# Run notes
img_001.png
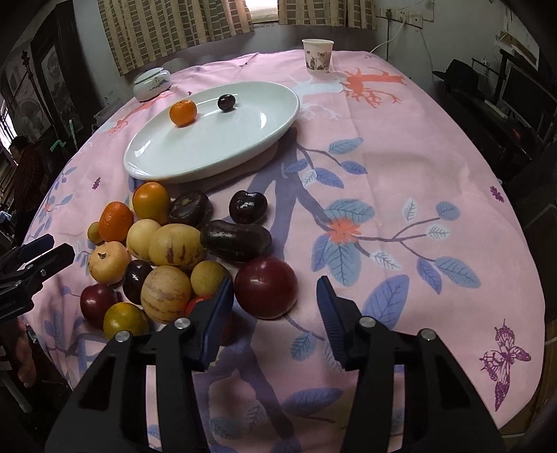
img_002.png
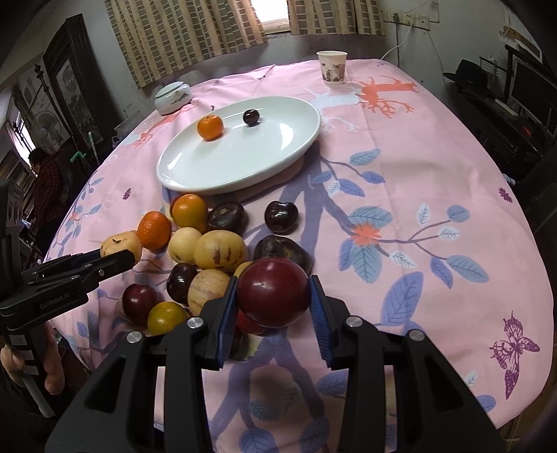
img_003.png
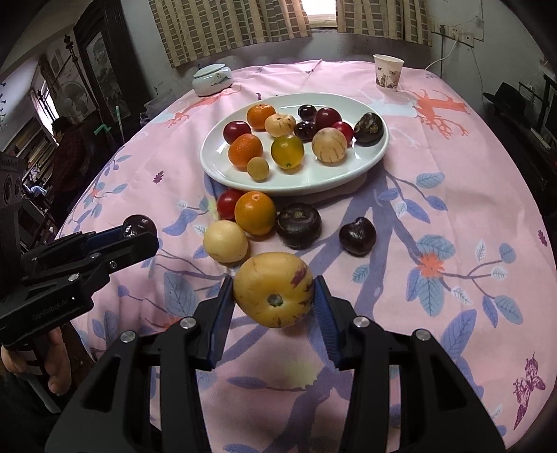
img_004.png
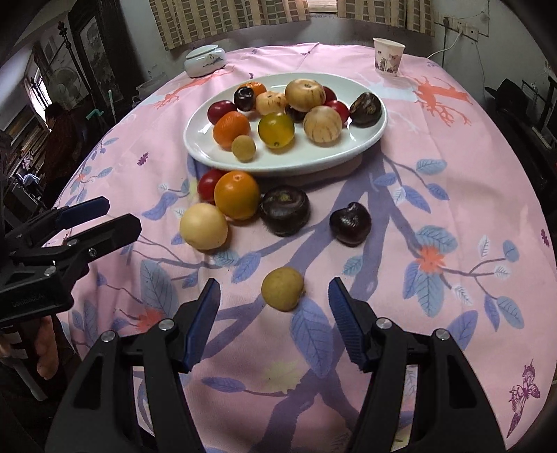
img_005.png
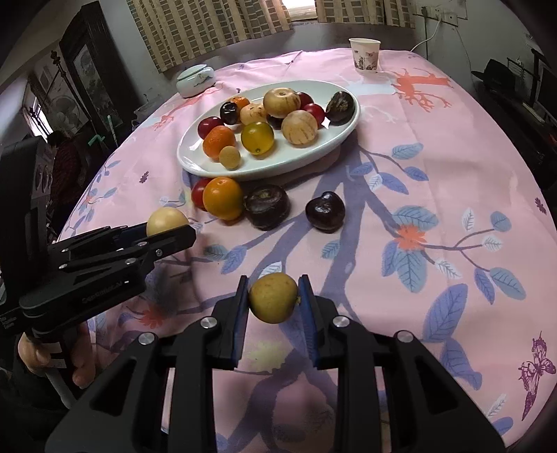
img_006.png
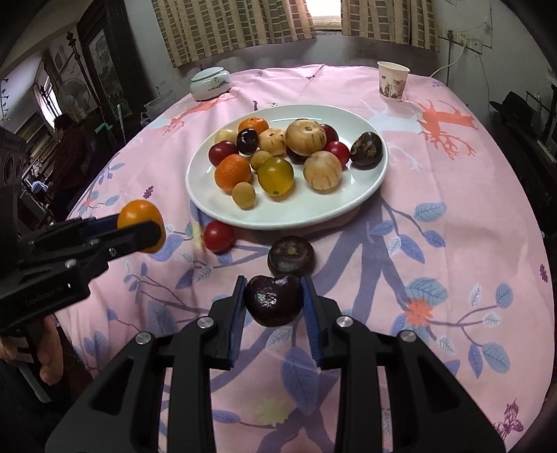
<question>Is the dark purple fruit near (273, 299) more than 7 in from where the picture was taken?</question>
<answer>No.</answer>
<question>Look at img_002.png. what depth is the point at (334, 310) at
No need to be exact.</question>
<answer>3 in.</answer>
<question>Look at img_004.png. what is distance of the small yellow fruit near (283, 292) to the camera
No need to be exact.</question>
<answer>5 in.</answer>
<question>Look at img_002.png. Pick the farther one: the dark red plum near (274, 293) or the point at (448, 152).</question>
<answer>The point at (448, 152).</answer>
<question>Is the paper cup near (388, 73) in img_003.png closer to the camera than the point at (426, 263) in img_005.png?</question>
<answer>No.</answer>
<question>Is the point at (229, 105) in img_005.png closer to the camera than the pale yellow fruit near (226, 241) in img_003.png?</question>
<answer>No.</answer>
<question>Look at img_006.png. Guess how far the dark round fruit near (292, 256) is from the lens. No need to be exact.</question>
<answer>7 in.</answer>
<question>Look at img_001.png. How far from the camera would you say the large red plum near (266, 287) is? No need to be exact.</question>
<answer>5 in.</answer>
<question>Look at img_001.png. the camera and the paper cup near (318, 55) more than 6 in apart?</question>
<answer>Yes.</answer>
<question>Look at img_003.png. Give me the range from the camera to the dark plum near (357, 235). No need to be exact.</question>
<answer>7 in.</answer>
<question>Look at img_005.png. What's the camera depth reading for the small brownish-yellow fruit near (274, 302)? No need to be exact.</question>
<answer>4 in.</answer>
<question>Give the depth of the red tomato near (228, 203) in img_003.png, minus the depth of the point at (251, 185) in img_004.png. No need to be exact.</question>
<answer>2 in.</answer>
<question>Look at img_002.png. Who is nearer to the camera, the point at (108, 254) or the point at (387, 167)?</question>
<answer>The point at (108, 254).</answer>
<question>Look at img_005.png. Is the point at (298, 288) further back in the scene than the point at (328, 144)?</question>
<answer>No.</answer>
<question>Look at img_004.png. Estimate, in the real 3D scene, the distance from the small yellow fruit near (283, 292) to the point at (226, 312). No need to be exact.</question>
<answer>2 in.</answer>
